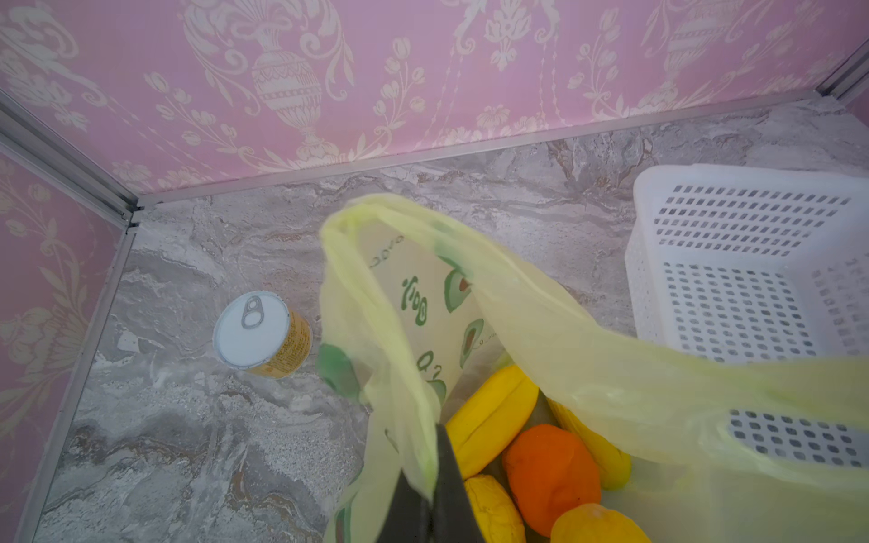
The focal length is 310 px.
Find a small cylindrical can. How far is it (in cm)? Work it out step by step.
Pixel: (260, 338)
Edges: (226, 308), (297, 368)
Apparent size = √((297 − 226)² + (368 − 308)²) = 93 px
Physical size ≈ 9.2 cm
Depth = focal length × physical size / apparent size = 310 × 9.2 / 93 = 30.7 cm
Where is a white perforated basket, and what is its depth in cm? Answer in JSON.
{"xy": [747, 257], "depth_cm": 37.2}
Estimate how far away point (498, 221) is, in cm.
41.9
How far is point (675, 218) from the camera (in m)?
0.347
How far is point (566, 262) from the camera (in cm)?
38.7
